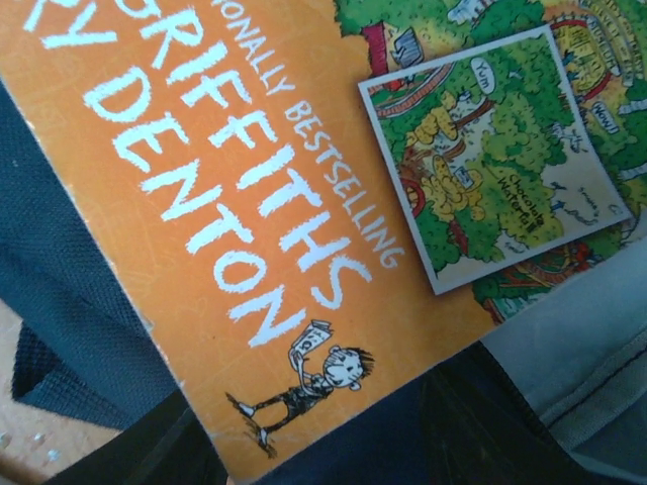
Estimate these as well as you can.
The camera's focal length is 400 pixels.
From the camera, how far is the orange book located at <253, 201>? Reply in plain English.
The orange book located at <253, 201> sits about 65 mm away.
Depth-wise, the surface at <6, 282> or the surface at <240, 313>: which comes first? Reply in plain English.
the surface at <240, 313>
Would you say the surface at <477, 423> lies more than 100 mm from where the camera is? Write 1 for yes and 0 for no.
0
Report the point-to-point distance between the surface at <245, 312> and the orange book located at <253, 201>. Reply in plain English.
~18 mm
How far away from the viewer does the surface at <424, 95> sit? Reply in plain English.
It's about 70 mm away.
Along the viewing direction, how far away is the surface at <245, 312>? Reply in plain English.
64 mm or so.
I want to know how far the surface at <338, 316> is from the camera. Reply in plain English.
About 67 mm from the camera.
